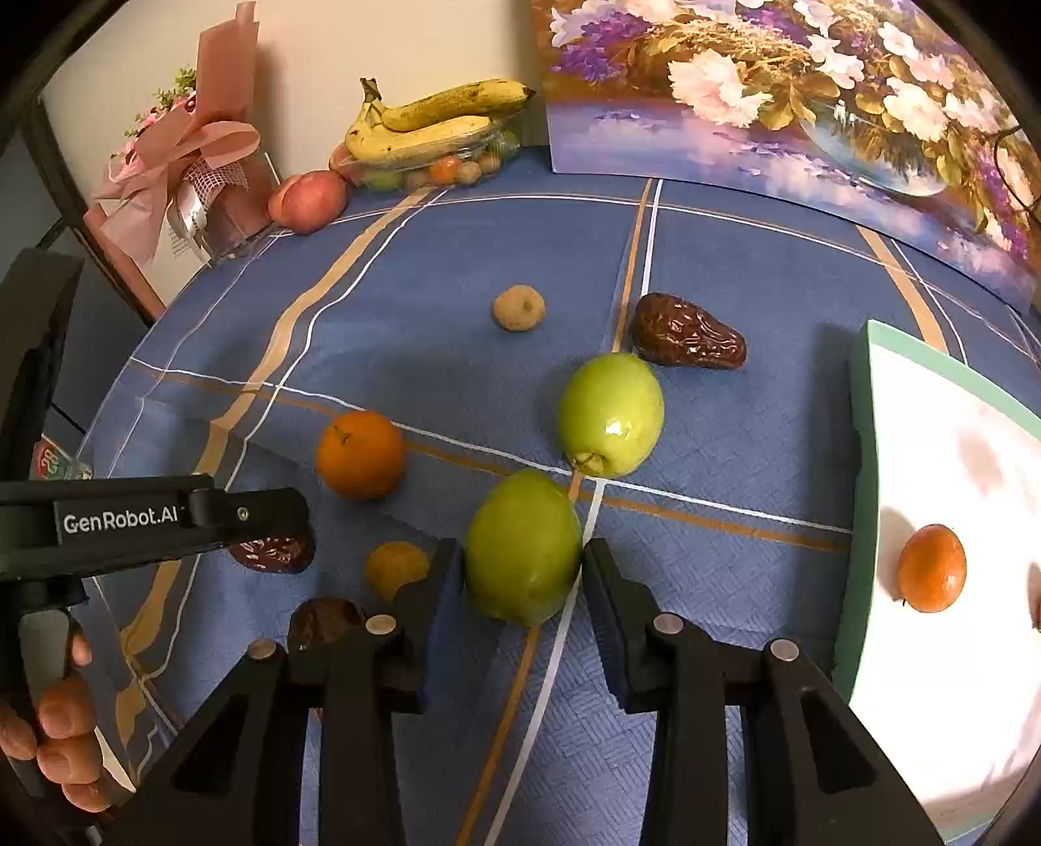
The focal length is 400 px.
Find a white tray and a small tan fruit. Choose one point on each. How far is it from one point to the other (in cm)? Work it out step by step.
White tray: at (861, 456), depth ≈ 11.9 cm
Small tan fruit: at (518, 308), depth ≈ 19.2 cm
Gap in the image plane ≈ 16.0 cm
Depth gap = 19.2 - 11.9 = 7.3 cm
Total distance = sqrt(gap in the image plane^2 + depth gap^2) = sqrt(16.0^2 + 7.3^2) = 17.6 cm
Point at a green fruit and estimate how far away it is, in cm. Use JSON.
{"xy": [523, 547], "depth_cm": 10.9}
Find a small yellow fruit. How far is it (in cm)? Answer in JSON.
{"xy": [395, 568], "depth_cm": 12.9}
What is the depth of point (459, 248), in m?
0.254
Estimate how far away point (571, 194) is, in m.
0.276
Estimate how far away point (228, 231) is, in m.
0.355
